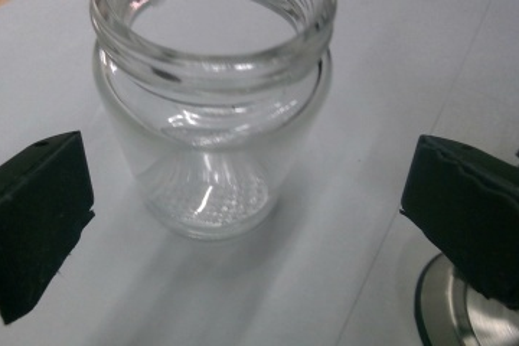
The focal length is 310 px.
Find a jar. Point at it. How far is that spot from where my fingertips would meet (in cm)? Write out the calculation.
Where the fingertips would meet: pixel (241, 159), depth ≈ 10.8 cm
Jar: pixel (214, 110), depth ≈ 19.0 cm
Ahead = object depth - fingertip depth = 19.0 - 10.8 = 8.2 cm
Right of the fingertips ≈ -1.3 cm
Down from the fingertips ≈ -3.3 cm
Straight-line distance = sqrt(ahead^2 + right^2 + down^2) = sqrt(8.2^2 + (-1.3)^2 + (-3.3)^2) = 8.9 cm
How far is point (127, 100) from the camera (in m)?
0.188
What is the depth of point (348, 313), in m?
0.136
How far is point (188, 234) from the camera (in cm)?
15.0
